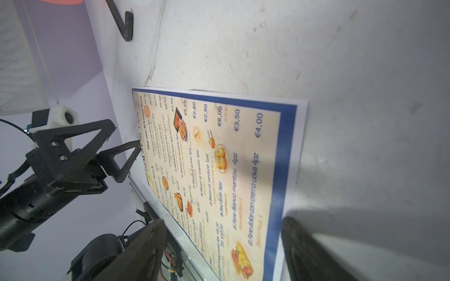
Prompt: how much do i slide the jaws over and up or down so they're lined up on the menu @ (216, 141)
(A) left: 0.01 m, down: 0.03 m (B) left: 0.01 m, up: 0.03 m
Response: B

Prompt: Give me the depth of the menu @ (216, 141).
(A) 0.13 m (B) 0.23 m
Response: A

